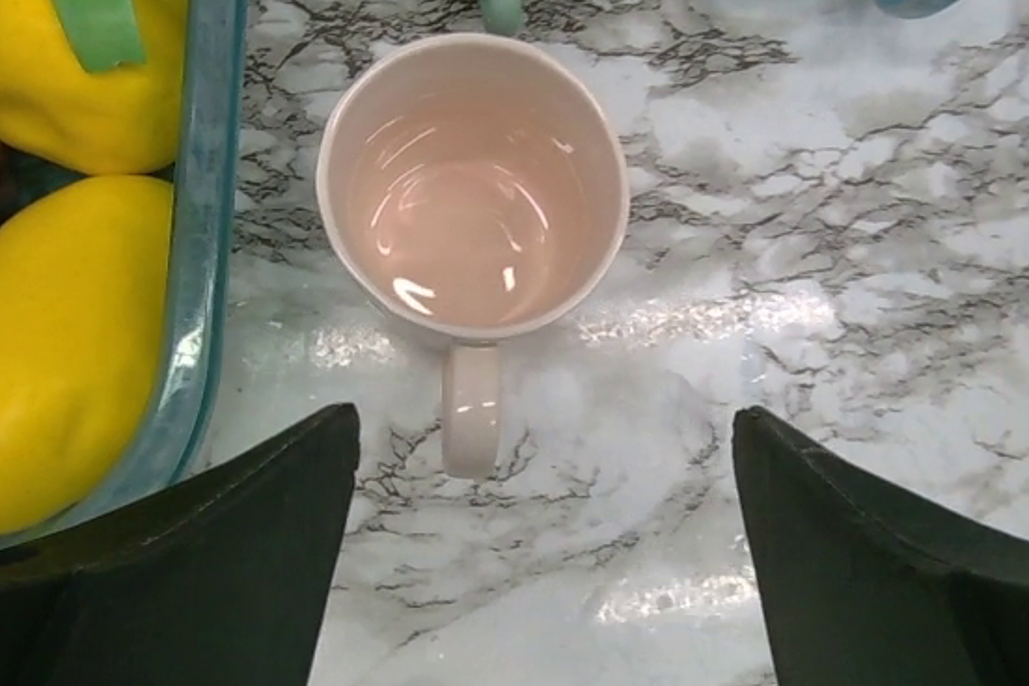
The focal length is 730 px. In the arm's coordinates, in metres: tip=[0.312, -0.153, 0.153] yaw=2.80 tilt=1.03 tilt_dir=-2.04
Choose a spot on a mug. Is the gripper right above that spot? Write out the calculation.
Mug: pixel (472, 176)
Spot straight below the gripper: (505, 428)
Gap right in the image: about -0.006 m
Gap up in the image: about 0.099 m
Image right, in the arm's axes = (cos(yaw), sin(yaw)) = (cos(2.80), sin(2.80)) = (-0.942, 0.335)
Image up, in the arm's axes = (-sin(yaw), cos(yaw)) = (-0.335, -0.942)
Move = gap right * image right + gap up * image up = -0.006 * (-0.942, 0.335) + 0.099 * (-0.335, -0.942) = (-0.028, -0.095) m
Goal = tip + move = (0.312, -0.153) + (-0.028, -0.095) = (0.284, -0.248) m
Distance to move = sqrt((-0.028)^2 + (-0.095)^2) = 0.099 m
Lined up (within 0.02 m)? 0.099 >= 0.02, so no
